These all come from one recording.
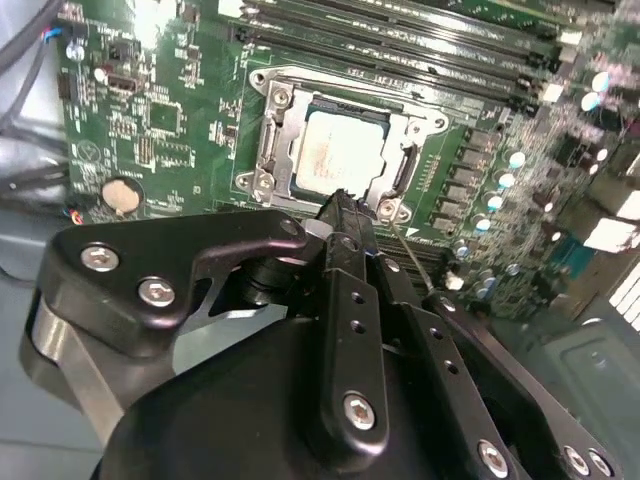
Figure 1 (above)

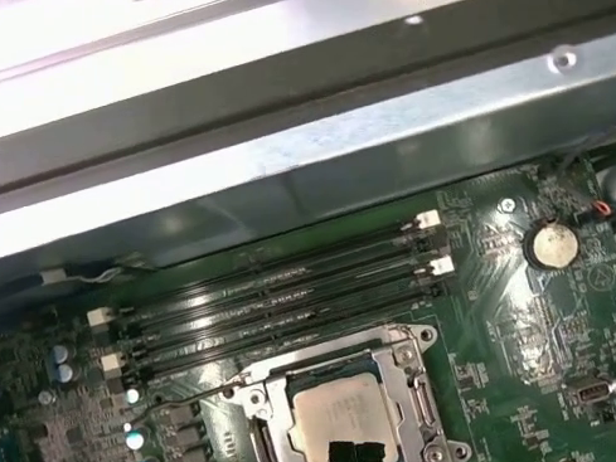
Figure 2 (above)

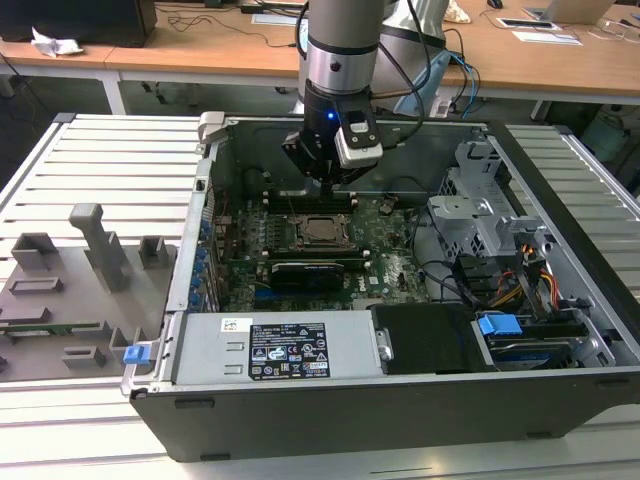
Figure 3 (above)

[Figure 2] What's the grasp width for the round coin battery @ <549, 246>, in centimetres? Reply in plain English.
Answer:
The round coin battery @ <549, 246> is approximately 2.4 centimeters in width.
